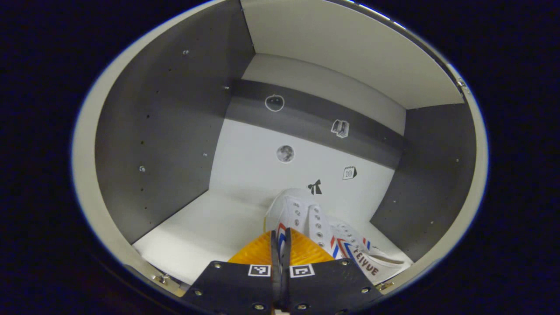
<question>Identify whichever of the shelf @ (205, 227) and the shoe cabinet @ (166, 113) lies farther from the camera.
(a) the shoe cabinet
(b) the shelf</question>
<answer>(b)</answer>
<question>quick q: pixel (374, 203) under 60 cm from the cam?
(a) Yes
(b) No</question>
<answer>(a)</answer>
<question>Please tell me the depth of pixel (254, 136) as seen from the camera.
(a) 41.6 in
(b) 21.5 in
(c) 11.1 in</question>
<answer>(c)</answer>
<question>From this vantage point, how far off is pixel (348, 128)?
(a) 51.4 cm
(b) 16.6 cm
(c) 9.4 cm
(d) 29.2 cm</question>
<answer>(d)</answer>
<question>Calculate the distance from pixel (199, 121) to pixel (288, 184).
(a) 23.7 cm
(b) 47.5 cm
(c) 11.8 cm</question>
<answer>(a)</answer>
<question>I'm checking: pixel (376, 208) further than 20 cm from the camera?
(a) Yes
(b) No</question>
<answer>(a)</answer>
